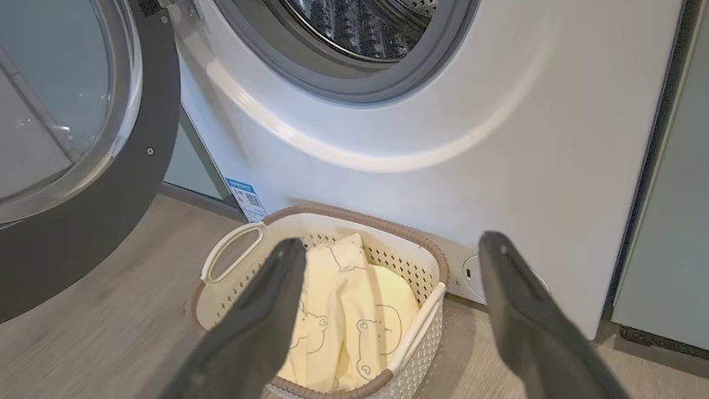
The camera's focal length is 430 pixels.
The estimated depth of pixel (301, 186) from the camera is 61.2 centimetres.
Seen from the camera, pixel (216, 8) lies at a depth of 49.4 centimetres.
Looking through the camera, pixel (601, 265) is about 40.2 centimetres away.
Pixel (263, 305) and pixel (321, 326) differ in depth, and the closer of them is pixel (263, 305).
